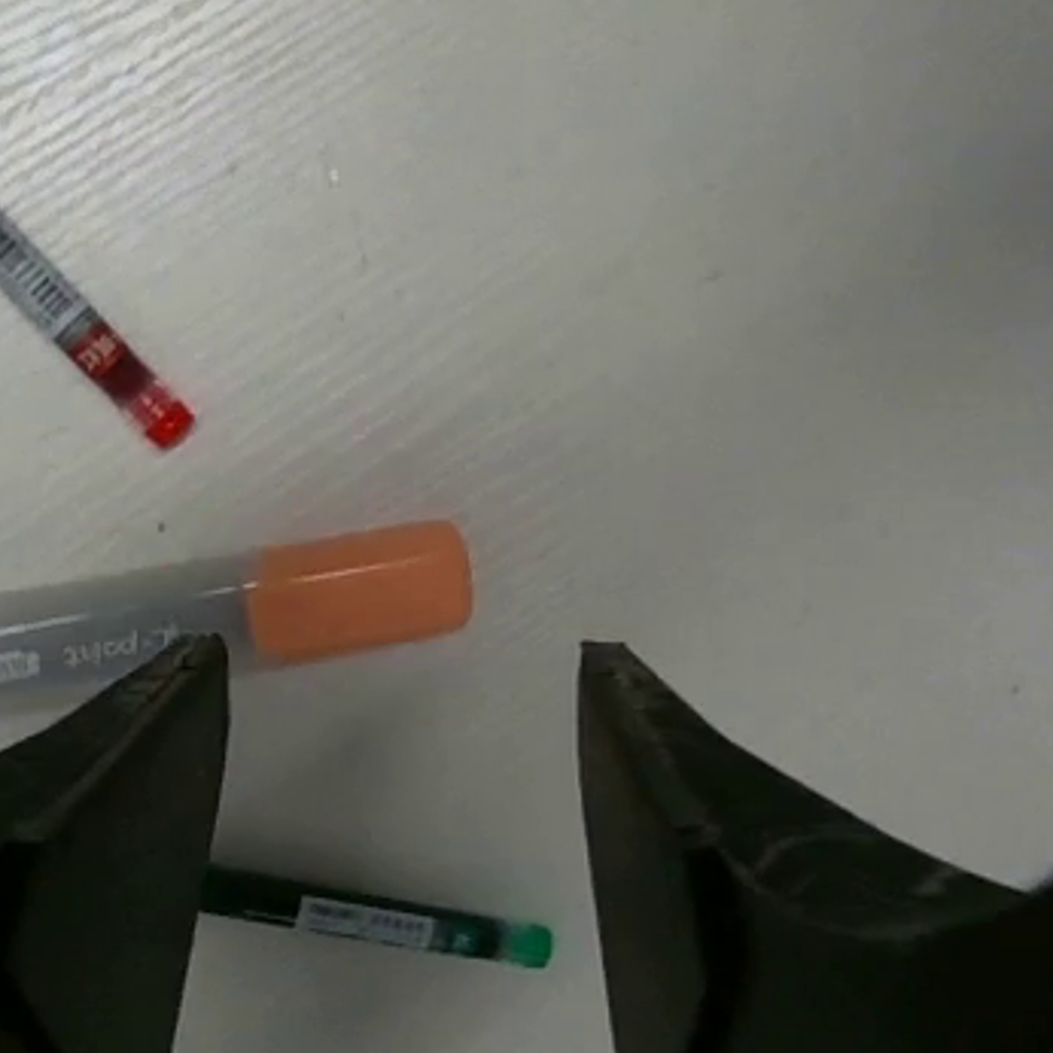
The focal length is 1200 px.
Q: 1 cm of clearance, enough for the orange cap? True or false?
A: false
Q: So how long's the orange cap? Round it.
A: 4 cm or so.
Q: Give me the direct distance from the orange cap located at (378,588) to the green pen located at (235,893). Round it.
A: I get 7 cm.
